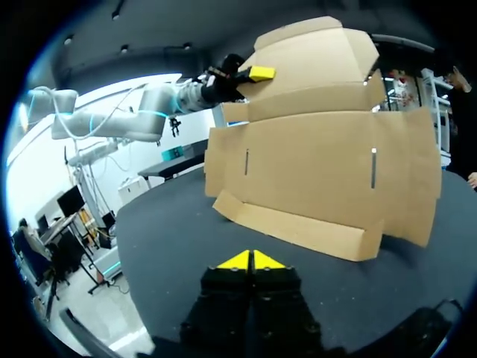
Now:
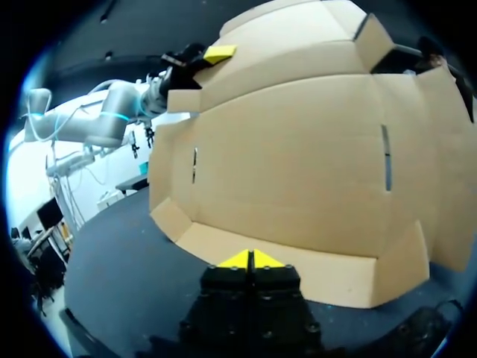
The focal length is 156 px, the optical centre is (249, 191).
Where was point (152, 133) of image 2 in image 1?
[177, 123]
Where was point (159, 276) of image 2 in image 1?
[227, 242]
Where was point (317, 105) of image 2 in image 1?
[333, 140]
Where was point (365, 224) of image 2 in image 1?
[354, 211]
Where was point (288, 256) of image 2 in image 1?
[310, 228]
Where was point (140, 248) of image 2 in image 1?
[201, 226]
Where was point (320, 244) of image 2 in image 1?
[329, 221]
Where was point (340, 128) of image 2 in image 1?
[345, 156]
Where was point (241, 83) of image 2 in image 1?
[284, 112]
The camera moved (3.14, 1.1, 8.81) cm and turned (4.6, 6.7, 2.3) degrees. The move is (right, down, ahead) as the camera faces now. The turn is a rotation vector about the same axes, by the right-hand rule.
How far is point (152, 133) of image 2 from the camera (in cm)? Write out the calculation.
In image 1: (177, 123)
Lens distortion: too large to triangulate
Depth ≈ 119.0 cm
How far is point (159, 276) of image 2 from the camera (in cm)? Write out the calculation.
In image 1: (227, 242)
Lens distortion: too large to triangulate
Depth ≈ 11.2 cm
